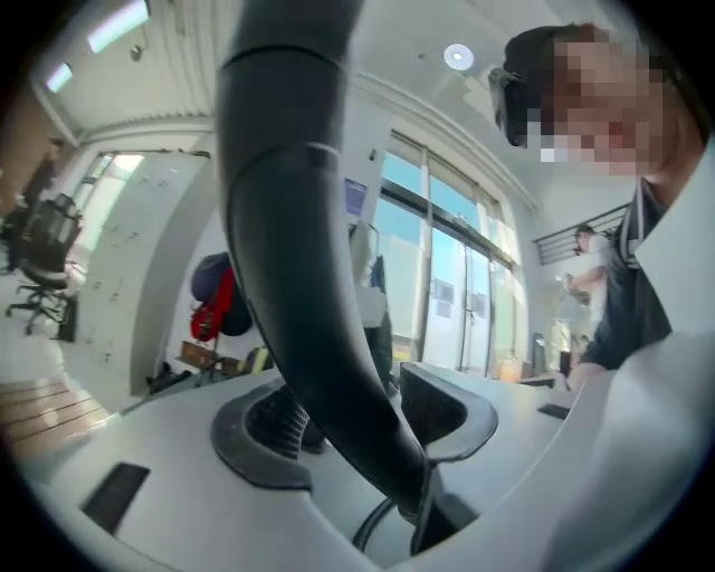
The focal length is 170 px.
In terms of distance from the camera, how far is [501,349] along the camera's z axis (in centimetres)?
245.6

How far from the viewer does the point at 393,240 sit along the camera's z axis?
2.23 metres

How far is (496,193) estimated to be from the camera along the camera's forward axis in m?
3.53

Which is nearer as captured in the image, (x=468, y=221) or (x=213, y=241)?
(x=213, y=241)

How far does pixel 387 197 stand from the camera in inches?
90.59

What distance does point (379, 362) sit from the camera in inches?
47.09

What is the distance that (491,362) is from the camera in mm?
2299

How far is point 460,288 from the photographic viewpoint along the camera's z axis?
240.6 centimetres

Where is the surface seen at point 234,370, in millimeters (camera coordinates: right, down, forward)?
(-949, 661, 1038)

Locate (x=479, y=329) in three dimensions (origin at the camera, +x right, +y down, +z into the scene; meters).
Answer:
(2.007, 0.739, 2.385)

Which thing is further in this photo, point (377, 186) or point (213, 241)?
point (377, 186)

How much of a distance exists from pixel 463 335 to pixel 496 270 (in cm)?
172.8

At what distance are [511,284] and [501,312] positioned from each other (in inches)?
34.70

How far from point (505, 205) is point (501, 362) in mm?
4019

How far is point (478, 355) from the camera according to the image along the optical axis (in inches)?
89.73

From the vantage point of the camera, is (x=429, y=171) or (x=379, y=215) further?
(x=429, y=171)

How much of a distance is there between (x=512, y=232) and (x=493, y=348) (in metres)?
2.92
